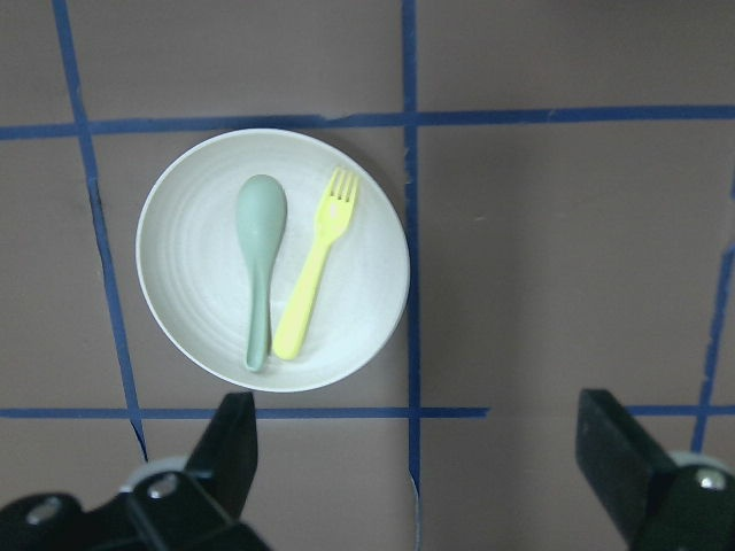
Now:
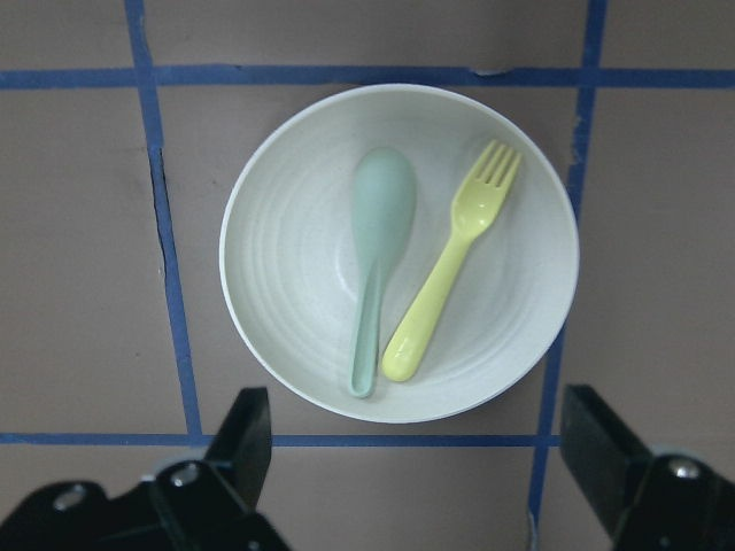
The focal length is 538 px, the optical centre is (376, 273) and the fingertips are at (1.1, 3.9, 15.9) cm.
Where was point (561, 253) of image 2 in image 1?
[400, 251]
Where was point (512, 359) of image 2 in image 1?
[371, 338]
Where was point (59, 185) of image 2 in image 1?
[23, 209]
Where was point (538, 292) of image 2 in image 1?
[389, 283]
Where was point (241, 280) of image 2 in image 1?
[157, 278]
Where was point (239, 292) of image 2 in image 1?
[155, 288]
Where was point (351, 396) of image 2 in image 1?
[248, 371]
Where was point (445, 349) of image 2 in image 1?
[323, 332]
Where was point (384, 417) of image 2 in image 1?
[273, 387]
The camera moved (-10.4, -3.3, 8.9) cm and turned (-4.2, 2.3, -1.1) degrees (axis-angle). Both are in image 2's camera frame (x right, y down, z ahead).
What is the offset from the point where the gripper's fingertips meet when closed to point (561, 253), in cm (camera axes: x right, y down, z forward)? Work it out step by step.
In image 1: (400, 251)
Lens distortion: small
Corrected for the turn = (400, 251) rotated by (4.2, -2.3, 1.1) degrees = (379, 212)
Parallax in x = 379 - 561 = -182 px
Pixels from centre = 379 - 376 = 3 px
Depth = (focal length * move right - pixels from centre * move ahead) / parallax = (538 * (-10.4) - 3 * 8.9) / (-182) = (-5595.2 - 26.7) / (-182) = -5621.9 / (-182) = 30.9 cm
Right of the camera = (x - centre x) * depth / focal length = (561 - 376) * 30.9 / 538 = 10.6 cm
Down from the camera = (y - centre y) * depth / focal length = (253 - 273) * 30.9 / 538 = -1.1 cm
From the fingertips = (right, down, depth) - fingertips = (10.6, -1.1, 30.9) - (1.1, 3.9, 15.9) = (9.5, -5.0, 15.0) cm
Between the fingers? no
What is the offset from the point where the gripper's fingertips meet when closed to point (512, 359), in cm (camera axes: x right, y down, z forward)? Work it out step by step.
In image 1: (371, 338)
Lens distortion: small
Corrected for the turn = (371, 338) rotated by (4.2, -2.3, 1.1) degrees = (349, 298)
Parallax in x = 349 - 512 = -163 px
Pixels from centre = 349 - 376 = -27 px
Depth = (focal length * move right - pixels from centre * move ahead) / parallax = (538 * (-10.4) - (-27) * 8.9) / (-163) = (-5595.2 - (-240.3)) / (-163) = -5354.9 / (-163) = 32.9 cm
Right of the camera = (x - centre x) * depth / focal length = (512 - 376) * 32.9 / 538 = 8.3 cm
Down from the camera = (y - centre y) * depth / focal length = (359 - 273) * 32.9 / 538 = 5.3 cm
From the fingertips = (right, down, depth) - fingertips = (8.3, 5.3, 32.9) - (1.1, 3.9, 15.9) = (7.2, 1.4, 17.0) cm
Between the fingers? no
